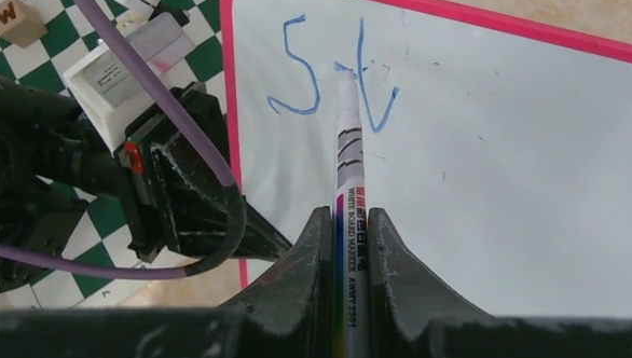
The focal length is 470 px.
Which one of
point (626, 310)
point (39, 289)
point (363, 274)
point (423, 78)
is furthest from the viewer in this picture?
point (39, 289)

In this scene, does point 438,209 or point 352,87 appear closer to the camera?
point 352,87

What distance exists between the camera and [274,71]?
0.234 meters

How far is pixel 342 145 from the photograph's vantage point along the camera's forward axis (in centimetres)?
15.5

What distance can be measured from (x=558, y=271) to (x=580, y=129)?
0.323 feet

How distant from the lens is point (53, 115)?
1.007 ft

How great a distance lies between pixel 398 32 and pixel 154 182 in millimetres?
165

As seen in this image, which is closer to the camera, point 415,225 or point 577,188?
point 577,188

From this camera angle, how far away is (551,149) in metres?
0.214

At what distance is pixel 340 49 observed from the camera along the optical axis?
0.704 feet

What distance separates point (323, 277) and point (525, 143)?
0.163m

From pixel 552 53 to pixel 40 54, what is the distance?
1.581 ft

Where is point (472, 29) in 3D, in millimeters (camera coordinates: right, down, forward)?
(67, -64, 190)

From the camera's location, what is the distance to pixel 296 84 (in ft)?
0.768

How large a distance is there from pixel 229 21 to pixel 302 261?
6.27 inches

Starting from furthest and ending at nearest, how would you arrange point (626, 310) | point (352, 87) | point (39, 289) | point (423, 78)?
point (39, 289), point (626, 310), point (423, 78), point (352, 87)

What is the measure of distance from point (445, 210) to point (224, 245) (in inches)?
4.83

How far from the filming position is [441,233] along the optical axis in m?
0.274

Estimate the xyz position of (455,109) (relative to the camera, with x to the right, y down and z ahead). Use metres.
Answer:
(0.067, -0.034, 0.218)

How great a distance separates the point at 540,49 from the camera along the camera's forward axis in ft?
0.608

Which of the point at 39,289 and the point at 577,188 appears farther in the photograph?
the point at 39,289

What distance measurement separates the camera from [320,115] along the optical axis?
0.242 metres

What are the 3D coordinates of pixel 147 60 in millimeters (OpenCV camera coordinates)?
(-81, -57, 232)
